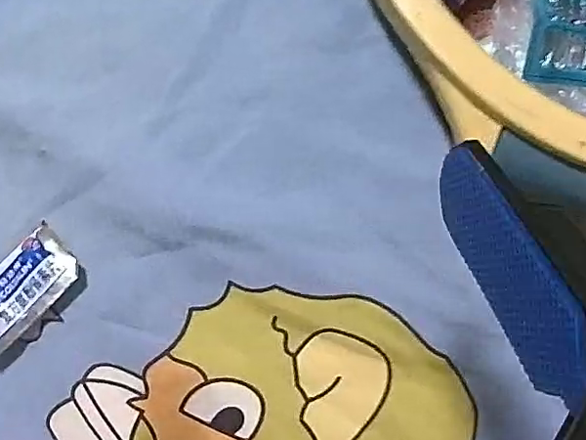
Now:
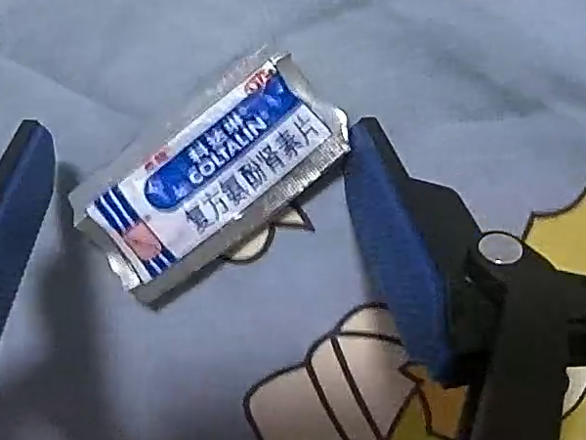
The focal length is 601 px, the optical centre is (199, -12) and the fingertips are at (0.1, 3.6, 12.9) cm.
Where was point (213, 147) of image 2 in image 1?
[9, 279]
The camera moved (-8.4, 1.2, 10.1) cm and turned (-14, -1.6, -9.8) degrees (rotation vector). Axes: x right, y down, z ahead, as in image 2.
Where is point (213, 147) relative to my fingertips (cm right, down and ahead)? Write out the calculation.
Same point in image 1: (9, 279)
Lens distortion: too large to triangulate
Depth ≈ 11.6 cm
Right of the camera = (x − centre x) × depth ÷ focal length = (213 − 199) × 11.6 ÷ 601 = 0.3 cm
Down from the camera = (y − centre y) × depth ÷ focal length = (147 − (-12)) × 11.6 ÷ 601 = 3.1 cm
Offset = (right, down, depth) − fingertips = (0.3, 3.1, 11.6) − (0.1, 3.6, 12.9) = (0.2, -0.5, -1.3) cm
Between the fingers? yes
